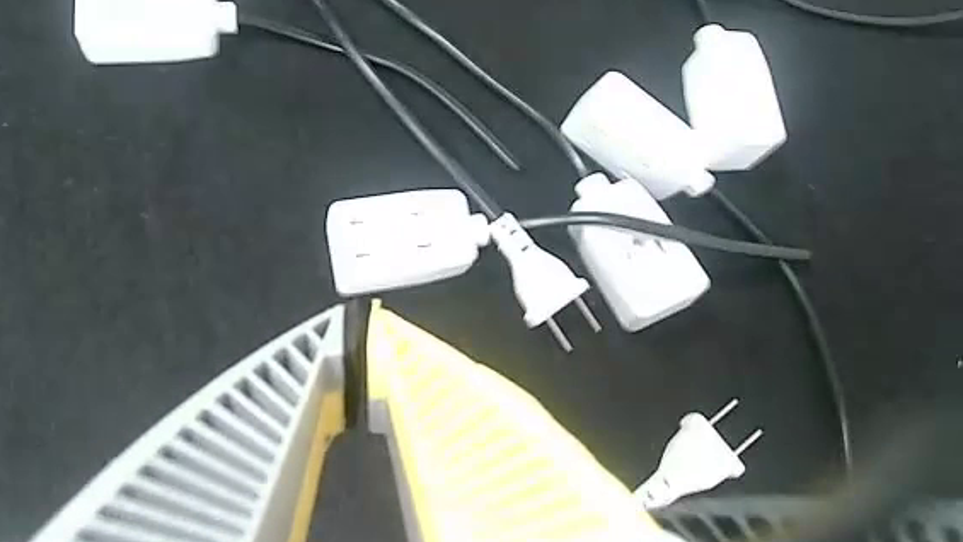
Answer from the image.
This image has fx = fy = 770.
The white socket block at column 619, row 125 — how wide is it in reality?
1) 13 millimetres 2) 30 millimetres 3) 20 millimetres
2)
How far off is the white socket block at column 619, row 125 from whoever took this picture?
1) 561 millimetres 2) 399 millimetres 3) 787 millimetres 4) 284 millimetres
4)
Need the white socket block at column 619, row 125's length.
1) 534 millimetres 2) 117 millimetres 3) 250 millimetres 4) 55 millimetres
4)
